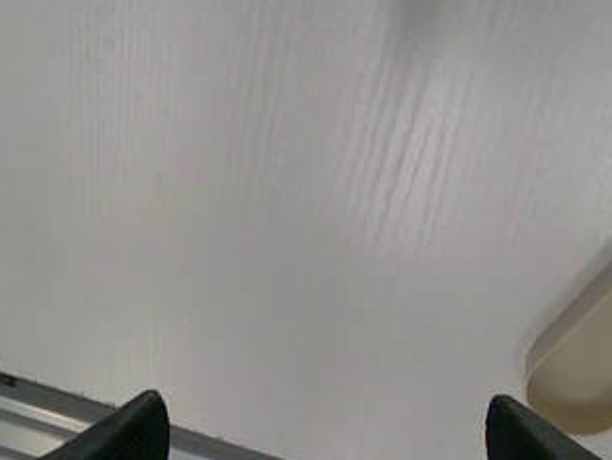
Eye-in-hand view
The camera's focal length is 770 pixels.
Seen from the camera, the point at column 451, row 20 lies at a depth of 29.0 centimeters.
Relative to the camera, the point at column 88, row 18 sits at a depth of 32.6 centimeters.
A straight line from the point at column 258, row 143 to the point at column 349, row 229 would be 5.4 centimeters long.
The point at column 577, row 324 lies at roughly 31.5 centimeters from the camera.
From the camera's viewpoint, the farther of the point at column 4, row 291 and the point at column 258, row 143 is the point at column 4, row 291.
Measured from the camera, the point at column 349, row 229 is 33.6 centimeters away.
